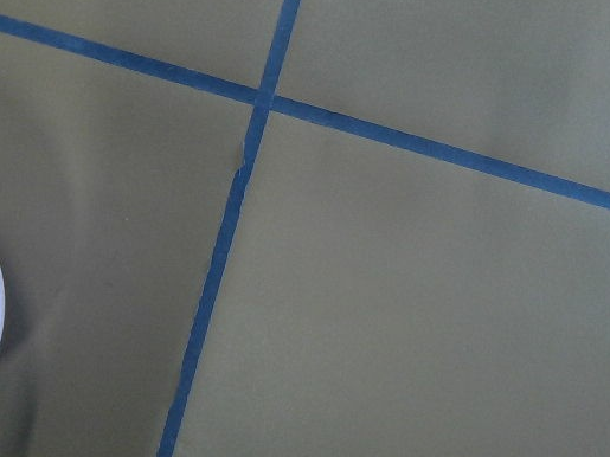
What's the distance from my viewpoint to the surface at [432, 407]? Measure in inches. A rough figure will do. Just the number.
14

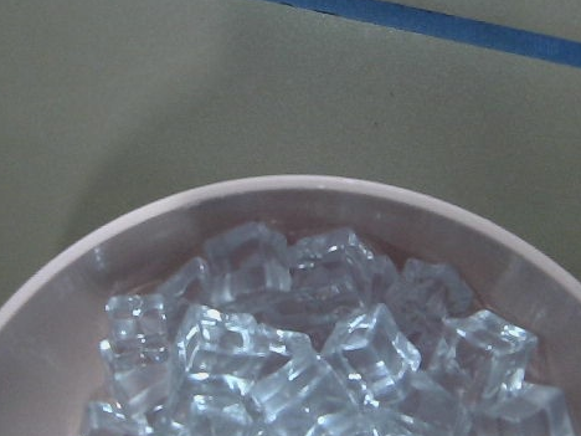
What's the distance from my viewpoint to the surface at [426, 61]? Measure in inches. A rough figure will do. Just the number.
9

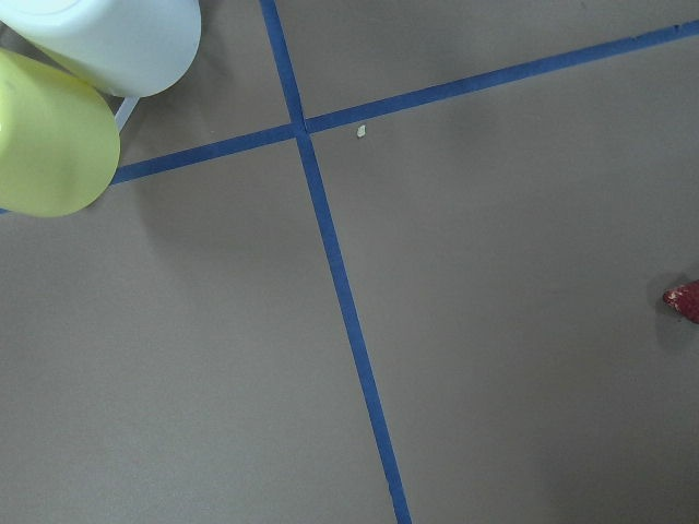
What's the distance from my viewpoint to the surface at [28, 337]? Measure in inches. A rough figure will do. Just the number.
13

